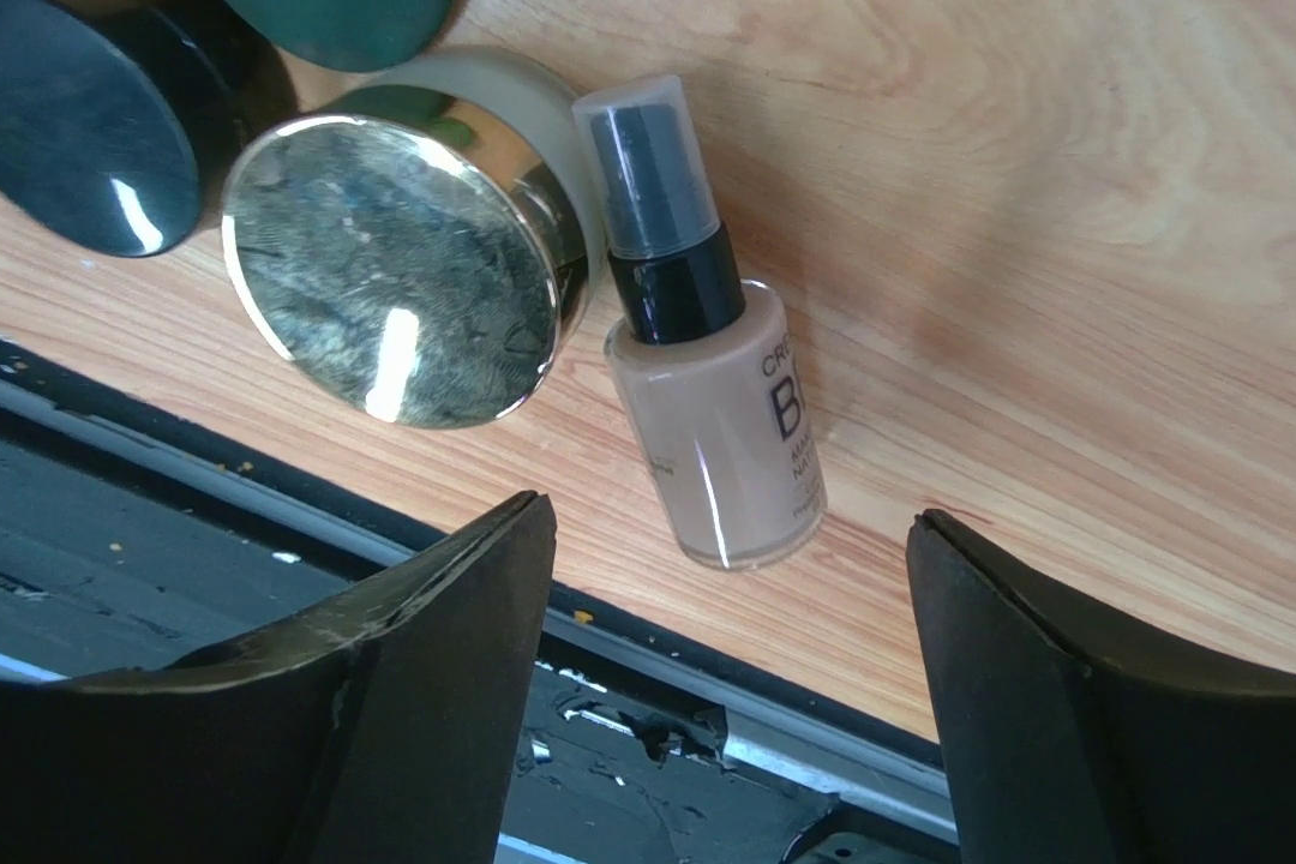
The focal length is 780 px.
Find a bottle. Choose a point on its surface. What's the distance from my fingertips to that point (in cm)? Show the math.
Where the fingertips would meet: pixel (727, 519), depth ≈ 14.9 cm
Bottle: pixel (701, 355), depth ≈ 13.3 cm
Forward = object depth - fingertip depth = 13.3 - 14.9 = -1.6 cm
Right of the fingertips ≈ -0.4 cm
Down from the fingertips ≈ -3.0 cm
Total distance = √(forward² + right² + down²) = √((-1.6)² + (-0.4)² + (-3.0)²) = 3.4 cm
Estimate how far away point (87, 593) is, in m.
0.26
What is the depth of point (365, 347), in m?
0.13
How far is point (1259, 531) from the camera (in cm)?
18.7
